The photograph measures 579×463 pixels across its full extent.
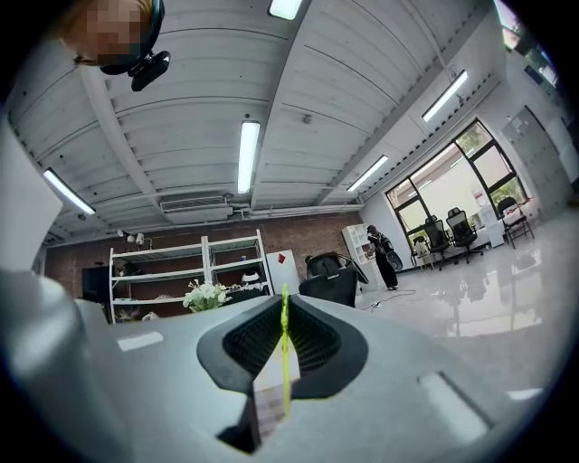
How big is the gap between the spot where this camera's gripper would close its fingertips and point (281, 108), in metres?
1.975

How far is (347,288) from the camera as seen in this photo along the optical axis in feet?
3.375

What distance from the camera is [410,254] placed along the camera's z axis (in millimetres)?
3150

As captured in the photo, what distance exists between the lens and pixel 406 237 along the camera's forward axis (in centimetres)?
339.5

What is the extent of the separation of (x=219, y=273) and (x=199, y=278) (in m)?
0.409

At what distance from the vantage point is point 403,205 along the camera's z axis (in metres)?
3.374

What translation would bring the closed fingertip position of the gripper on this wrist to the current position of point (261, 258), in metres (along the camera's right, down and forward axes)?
(-0.438, 0.452, 2.205)

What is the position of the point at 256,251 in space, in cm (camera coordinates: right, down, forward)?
(-67.9, 49.7, 291.1)

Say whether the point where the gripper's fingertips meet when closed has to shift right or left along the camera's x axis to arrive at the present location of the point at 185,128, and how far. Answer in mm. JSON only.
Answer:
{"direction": "left", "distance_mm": 1220}

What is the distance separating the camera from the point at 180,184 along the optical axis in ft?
6.456

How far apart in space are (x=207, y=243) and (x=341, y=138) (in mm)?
2899

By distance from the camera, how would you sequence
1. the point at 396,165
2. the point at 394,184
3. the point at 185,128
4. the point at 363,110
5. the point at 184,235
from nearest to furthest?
1. the point at 185,128
2. the point at 363,110
3. the point at 184,235
4. the point at 396,165
5. the point at 394,184

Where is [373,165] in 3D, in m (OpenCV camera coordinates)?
(1.691, -1.251, 2.300)

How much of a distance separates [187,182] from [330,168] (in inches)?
109.04

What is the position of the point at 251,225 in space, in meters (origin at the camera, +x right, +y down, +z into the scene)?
(-0.846, -0.083, 3.176)

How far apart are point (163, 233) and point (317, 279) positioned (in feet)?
10.821

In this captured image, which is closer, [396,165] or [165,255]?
[165,255]

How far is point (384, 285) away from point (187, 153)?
4.923 meters

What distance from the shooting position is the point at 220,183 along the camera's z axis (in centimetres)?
228.7

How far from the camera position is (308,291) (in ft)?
3.177

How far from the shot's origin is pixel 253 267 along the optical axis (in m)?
2.753

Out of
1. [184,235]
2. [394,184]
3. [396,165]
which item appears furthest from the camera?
[394,184]

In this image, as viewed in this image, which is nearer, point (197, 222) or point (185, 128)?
point (185, 128)

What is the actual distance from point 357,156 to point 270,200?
218.4 cm

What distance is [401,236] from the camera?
338.3 centimetres

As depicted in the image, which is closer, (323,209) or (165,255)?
(165,255)

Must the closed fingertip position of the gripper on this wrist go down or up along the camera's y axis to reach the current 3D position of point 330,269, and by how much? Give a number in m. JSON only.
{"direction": "down", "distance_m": 0.248}
